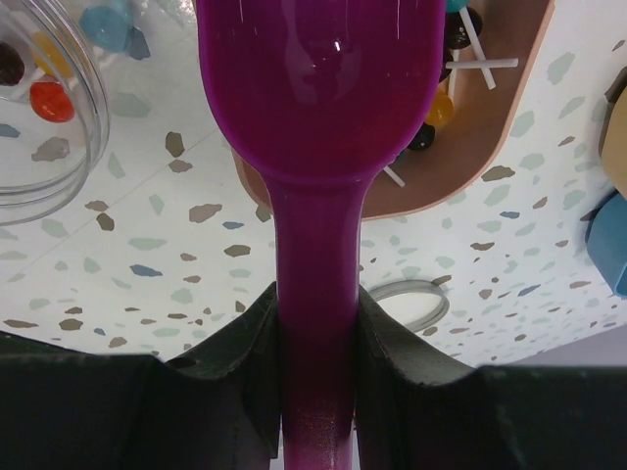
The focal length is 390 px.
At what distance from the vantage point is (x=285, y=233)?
95 millimetres

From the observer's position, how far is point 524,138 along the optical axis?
0.206 m

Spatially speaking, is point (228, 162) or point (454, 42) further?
point (228, 162)

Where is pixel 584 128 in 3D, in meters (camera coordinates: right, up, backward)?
(0.143, 0.061, -0.207)

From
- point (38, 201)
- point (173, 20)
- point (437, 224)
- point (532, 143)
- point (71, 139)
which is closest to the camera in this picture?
point (173, 20)

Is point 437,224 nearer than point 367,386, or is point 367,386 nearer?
point 367,386

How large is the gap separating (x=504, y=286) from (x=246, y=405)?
1.071 feet

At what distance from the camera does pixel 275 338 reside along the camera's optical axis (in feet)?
0.325

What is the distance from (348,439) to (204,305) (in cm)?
19.3

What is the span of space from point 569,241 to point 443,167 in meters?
0.193

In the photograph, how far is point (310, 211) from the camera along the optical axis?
0.092 m

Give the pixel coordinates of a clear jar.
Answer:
[39,117]

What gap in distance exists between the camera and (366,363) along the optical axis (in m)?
0.084

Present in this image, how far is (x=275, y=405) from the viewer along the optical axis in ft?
0.331

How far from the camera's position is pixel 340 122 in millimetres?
88

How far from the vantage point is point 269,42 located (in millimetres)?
86

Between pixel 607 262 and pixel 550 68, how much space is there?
0.161 metres

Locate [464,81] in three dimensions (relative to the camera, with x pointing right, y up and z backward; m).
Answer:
(0.057, 0.063, -0.152)
